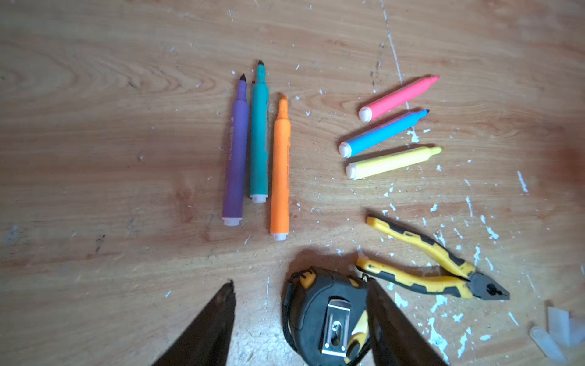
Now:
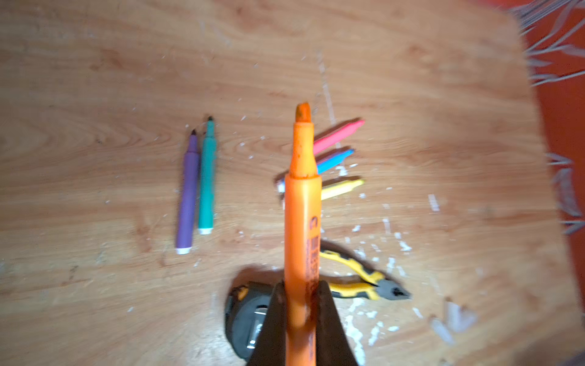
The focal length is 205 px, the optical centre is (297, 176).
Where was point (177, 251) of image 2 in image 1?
[225, 222]
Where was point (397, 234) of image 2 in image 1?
[482, 218]
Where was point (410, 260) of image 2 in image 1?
[499, 252]
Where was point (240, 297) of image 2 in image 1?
[306, 285]
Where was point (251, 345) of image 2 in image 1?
[327, 349]
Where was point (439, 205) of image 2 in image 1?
[528, 185]
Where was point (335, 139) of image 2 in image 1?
[404, 98]
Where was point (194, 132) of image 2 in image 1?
[243, 77]
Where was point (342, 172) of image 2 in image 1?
[413, 138]
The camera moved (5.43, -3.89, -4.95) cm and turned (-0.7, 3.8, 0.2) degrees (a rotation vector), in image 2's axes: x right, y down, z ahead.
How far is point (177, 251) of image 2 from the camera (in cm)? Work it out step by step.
Same point in image 1: (225, 222)
Lens distortion: small
Without the rotation = (225, 222) rotated by (0.7, -3.8, -0.2) degrees = (210, 221)
Parallax in x = 210 - 177 = 33 px
Pixels from centre = 210 - 297 = -87 px
Depth = (focal length * move right - pixels from centre * move ahead) / parallax = (205 * 5.43 - (-87) * (-4.95)) / 33 = (1113.15 - 430.65) / 33 = 682.5 / 33 = 20.7 cm
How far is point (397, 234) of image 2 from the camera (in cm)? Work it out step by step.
Same point in image 1: (482, 218)
Lens distortion: small
Without the rotation = (482, 218) rotated by (0.7, -3.8, -0.2) degrees = (458, 213)
Parallax in x = 458 - 397 = 61 px
Pixels from centre = 458 - 297 = 161 px
Depth = (focal length * move right - pixels from centre * move ahead) / parallax = (205 * 5.43 - 161 * (-4.95)) / 61 = (1113.15 - (-796.95)) / 61 = 1910.1 / 61 = 31.3 cm
